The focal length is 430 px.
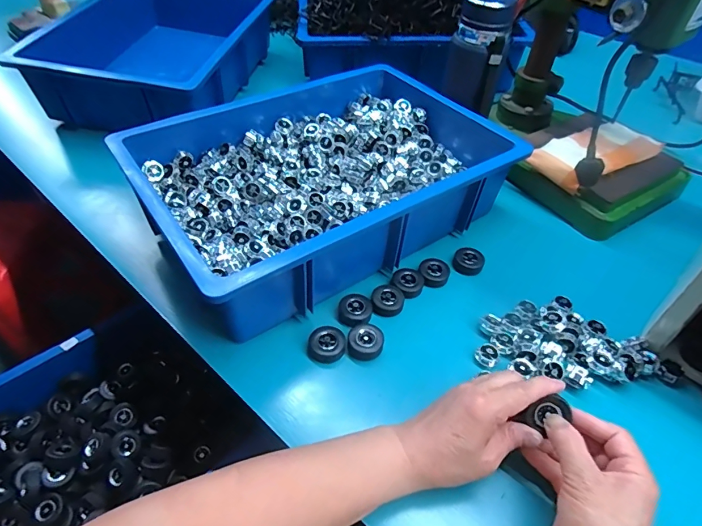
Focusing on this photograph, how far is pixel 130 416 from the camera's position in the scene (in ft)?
2.023

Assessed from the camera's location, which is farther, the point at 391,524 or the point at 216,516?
the point at 391,524

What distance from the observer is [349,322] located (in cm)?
48.4

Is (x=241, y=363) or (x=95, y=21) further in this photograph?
(x=95, y=21)

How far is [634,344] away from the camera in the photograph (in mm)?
463

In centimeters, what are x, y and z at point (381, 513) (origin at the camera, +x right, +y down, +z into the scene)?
(2.5, 20.3, 34.6)

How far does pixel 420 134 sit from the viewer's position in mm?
673

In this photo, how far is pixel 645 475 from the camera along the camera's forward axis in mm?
311

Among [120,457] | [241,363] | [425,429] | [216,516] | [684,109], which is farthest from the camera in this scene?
[684,109]

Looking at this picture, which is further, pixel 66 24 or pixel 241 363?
pixel 66 24

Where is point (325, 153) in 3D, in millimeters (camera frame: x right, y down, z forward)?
(-38, -163, 636)

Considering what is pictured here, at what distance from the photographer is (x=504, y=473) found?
14.90 inches

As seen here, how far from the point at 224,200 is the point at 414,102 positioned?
349mm

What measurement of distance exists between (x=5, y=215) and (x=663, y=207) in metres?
1.433

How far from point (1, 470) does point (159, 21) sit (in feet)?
3.385

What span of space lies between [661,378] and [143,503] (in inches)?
19.50

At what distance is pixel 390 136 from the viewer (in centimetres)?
66.6

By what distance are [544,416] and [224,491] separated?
26.0 centimetres

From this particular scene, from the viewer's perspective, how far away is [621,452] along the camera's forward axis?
1.077 ft

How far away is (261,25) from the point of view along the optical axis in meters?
0.927

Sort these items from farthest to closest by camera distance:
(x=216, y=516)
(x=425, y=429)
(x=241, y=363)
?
(x=241, y=363)
(x=425, y=429)
(x=216, y=516)

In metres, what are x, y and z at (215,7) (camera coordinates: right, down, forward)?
(-0.344, -0.650, 1.085)

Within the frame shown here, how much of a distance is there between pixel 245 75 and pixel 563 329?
766 millimetres
